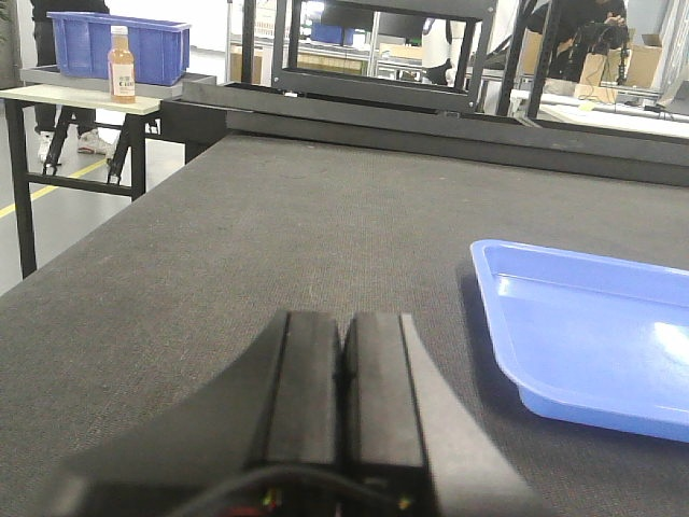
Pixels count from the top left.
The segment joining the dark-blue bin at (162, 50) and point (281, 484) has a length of 1551 mm.
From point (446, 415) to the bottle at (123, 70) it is 1413 mm.
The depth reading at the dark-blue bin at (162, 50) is 1453 mm.
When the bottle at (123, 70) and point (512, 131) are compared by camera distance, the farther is the bottle at (123, 70).
